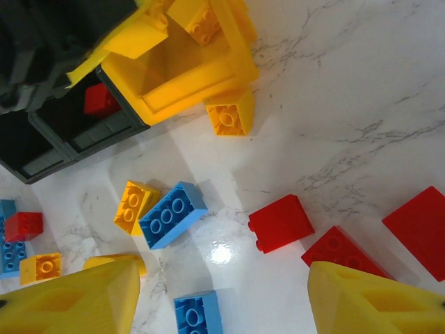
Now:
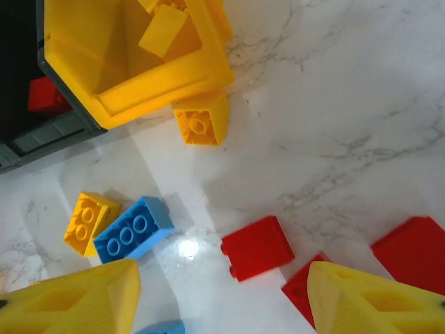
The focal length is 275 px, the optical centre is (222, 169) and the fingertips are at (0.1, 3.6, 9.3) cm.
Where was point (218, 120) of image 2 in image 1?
[244, 113]
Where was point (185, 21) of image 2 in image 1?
[215, 28]
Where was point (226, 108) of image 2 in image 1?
[252, 102]
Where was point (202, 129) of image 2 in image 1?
[231, 122]
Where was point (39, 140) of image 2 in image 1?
[93, 138]
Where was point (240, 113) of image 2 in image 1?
[265, 107]
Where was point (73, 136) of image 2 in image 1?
[121, 133]
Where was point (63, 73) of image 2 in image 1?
[115, 78]
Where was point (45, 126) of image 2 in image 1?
[99, 125]
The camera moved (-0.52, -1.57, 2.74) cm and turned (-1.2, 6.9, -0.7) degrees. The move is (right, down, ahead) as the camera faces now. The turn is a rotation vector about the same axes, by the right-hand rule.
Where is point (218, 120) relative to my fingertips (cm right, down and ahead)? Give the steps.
Same point in image 1: (244, 113)
Lens distortion: small
With the camera's turn undone = (244, 113) rotated by (1.2, -6.9, 0.7) degrees = (212, 107)
Shift in y = 107 − 120 = -13 px
Pixels from centre = 107 − 169 = -62 px
Depth = (focal length × move down − pixels from centre × move ahead) ÷ shift = (275 × (-1.57) − (-62) × 2.74) ÷ (-13) = (-431.75 − (-169.88)) ÷ (-13) = -261.87 ÷ (-13) = 20.1 cm
Right of the camera = (x − centre x) × depth ÷ focal length = (218 − 222) × 20.1 ÷ 275 = -0.3 cm
Down from the camera = (y − centre y) × depth ÷ focal length = (120 − 169) × 20.1 ÷ 275 = -3.6 cm
From the fingertips = (right, down, depth) − fingertips = (-0.3, -3.6, 20.1) − (0.1, 3.6, 9.3) = (-0.4, -7.2, 10.8) cm
Between the fingers? no
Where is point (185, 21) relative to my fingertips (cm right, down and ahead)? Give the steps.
Same point in image 1: (215, 28)
Lens distortion: small
With the camera's turn undone = (215, 28) rotated by (1.2, -6.9, 0.7) degrees = (183, 19)
Shift in x = 183 − 185 = -2 px, too small to triangulate
Estimated depth ≈ 20.5 cm
Right of the camera ≈ -2.8 cm
Down from the camera ≈ -11.2 cm
From the fingertips = (right, down, depth) − fingertips = (-2.8, -11.2, 20.5) − (0.1, 3.6, 9.3) = (-2.9, -14.8, 11.2) cm
Between the fingers? no
